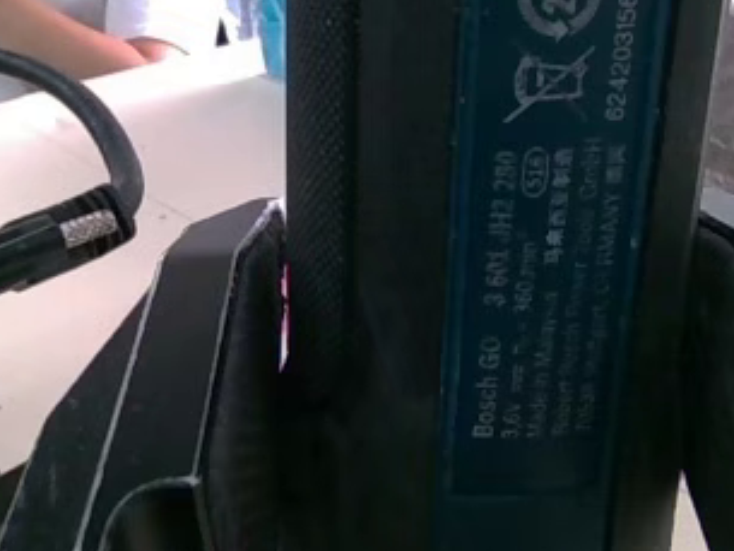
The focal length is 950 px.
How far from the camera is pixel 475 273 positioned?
0.07 meters

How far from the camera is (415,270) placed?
70mm

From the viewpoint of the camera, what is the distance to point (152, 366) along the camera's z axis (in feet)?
0.23

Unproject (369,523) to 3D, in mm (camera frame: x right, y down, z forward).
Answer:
(0, 21, 82)

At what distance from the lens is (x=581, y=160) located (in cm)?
6.7

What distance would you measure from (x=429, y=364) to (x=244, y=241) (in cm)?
2.1

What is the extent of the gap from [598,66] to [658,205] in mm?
12

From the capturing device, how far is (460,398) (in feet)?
0.24

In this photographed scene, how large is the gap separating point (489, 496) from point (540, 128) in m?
0.03

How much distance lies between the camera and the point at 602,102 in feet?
0.21

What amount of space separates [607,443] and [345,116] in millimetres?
34

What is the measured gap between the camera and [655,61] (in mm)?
65

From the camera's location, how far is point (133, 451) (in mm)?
62

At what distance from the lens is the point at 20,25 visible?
862 mm

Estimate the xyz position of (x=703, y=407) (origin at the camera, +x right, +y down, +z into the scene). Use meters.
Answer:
(0.028, 0.011, 0.079)

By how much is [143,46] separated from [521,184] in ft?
2.89

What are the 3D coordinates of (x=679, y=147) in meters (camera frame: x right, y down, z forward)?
(0.023, -0.009, 0.069)
